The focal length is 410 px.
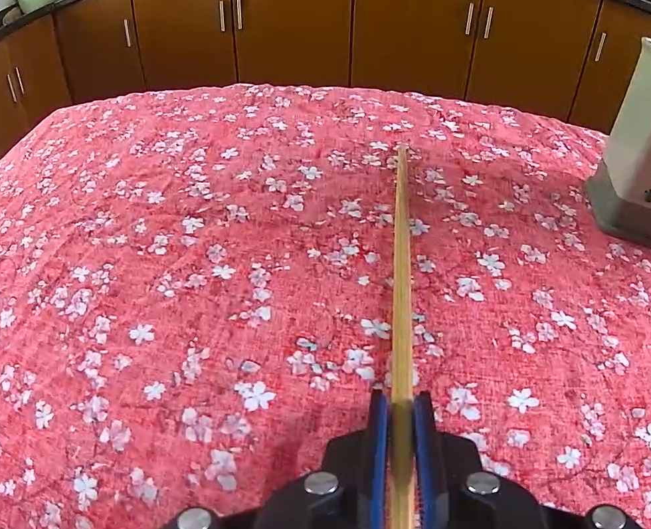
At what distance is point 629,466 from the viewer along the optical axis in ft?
0.314

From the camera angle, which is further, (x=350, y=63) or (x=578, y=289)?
(x=350, y=63)

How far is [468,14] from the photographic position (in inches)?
38.56

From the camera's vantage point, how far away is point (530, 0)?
2.948 feet

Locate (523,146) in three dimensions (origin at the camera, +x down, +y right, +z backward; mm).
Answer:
(-79, 124, -233)

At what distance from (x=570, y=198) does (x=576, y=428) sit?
0.467ft

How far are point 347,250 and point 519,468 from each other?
10.9 cm

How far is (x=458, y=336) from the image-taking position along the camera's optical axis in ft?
0.457

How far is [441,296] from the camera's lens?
0.503ft

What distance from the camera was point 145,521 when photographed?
0.319 feet

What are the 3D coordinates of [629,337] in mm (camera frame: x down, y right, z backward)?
(28, 125, -133)

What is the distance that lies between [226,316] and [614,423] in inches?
5.83

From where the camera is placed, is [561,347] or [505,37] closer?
[561,347]

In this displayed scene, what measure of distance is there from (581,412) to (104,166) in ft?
0.964

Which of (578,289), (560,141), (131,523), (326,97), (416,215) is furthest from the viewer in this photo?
(326,97)

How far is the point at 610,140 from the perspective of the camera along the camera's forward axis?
181mm

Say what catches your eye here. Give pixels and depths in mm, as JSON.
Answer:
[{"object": "red floral tablecloth", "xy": [134, 285], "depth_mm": 165}]

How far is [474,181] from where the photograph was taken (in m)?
0.208
